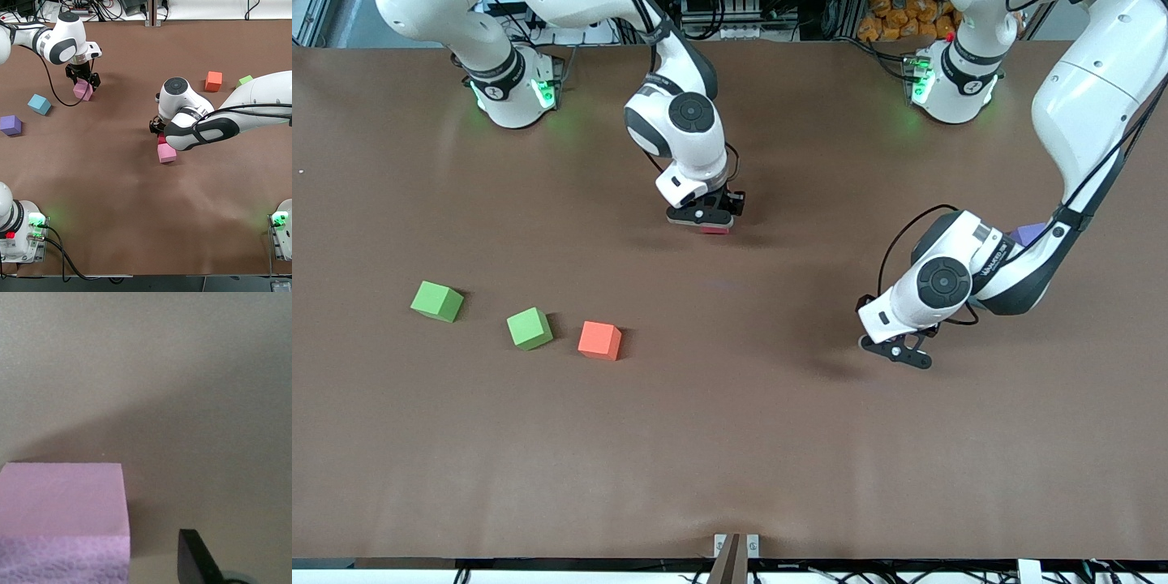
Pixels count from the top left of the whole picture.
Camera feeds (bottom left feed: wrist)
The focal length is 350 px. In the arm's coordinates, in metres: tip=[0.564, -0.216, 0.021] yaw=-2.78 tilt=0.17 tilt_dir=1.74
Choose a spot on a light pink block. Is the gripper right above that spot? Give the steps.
Light pink block: pixel (48, 541)
Going straight down, the gripper lands at: (74, 546)
Offset right in the image ~ -0.005 m
Offset up in the image ~ 0.026 m
Image right, in the arm's axes = (cos(yaw), sin(yaw)) = (cos(-2.78), sin(-2.78)) = (-0.935, -0.354)
Image up, in the arm's axes = (-sin(yaw), cos(yaw)) = (0.354, -0.935)
Move = offset right * image right + offset up * image up = -0.005 * (-0.935, -0.354) + 0.026 * (0.354, -0.935) = (0.014, -0.023) m
New position = tip + move = (0.564, -0.216) + (0.014, -0.023) = (0.578, -0.239) m
Length of the move = sqrt(0.014**2 + (-0.023)**2) = 0.027 m
Lined up (within 0.02 m)? 0.027 >= 0.02, so no
